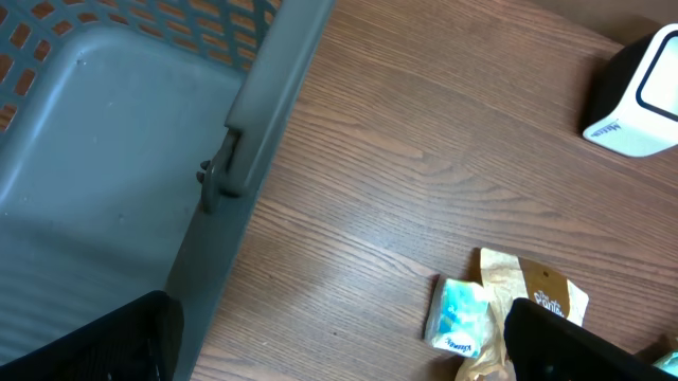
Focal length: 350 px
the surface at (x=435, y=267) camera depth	38.8 centimetres
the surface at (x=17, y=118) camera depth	31.2 centimetres
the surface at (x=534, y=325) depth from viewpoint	8.3 centimetres
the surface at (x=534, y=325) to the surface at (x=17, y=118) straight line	42.5 centimetres
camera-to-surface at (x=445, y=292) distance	35.9 centimetres
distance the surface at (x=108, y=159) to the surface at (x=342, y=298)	27.6 centimetres
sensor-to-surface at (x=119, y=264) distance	32.4 centimetres
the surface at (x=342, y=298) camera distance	37.2 centimetres
